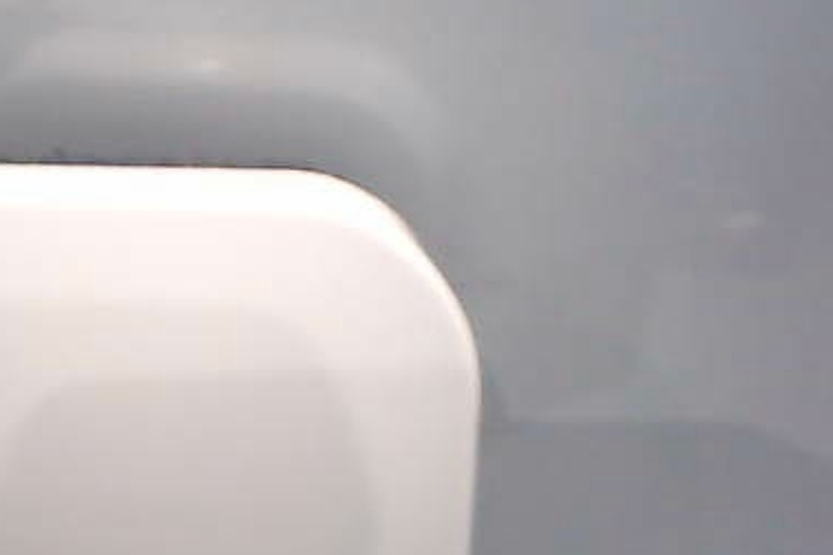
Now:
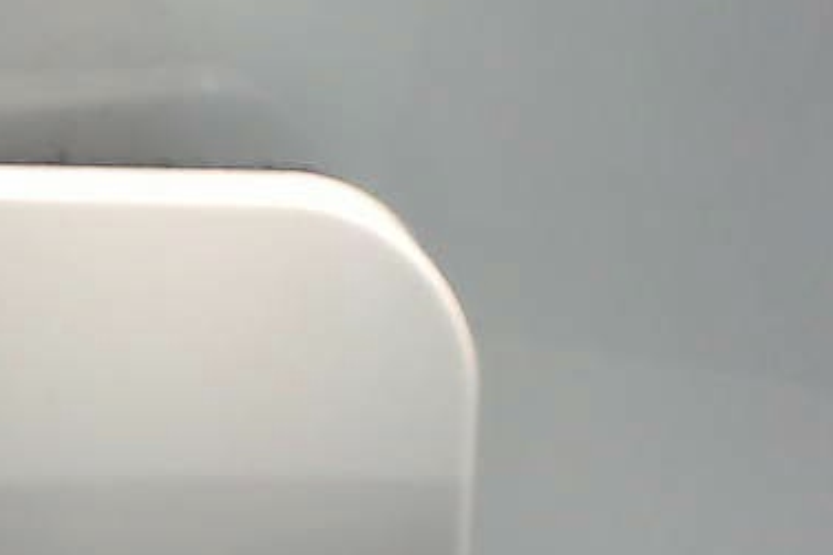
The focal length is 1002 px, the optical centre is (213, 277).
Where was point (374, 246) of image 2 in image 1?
moved
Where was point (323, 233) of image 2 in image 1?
moved
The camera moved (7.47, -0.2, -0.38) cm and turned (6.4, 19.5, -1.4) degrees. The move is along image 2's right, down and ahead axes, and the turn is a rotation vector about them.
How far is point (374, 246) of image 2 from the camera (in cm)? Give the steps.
Match in image 1: it moved, so can't triangulate
Depth: about 8.0 cm
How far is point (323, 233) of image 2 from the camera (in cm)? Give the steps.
Match in image 1: it moved, so can't triangulate
Depth: about 8.0 cm
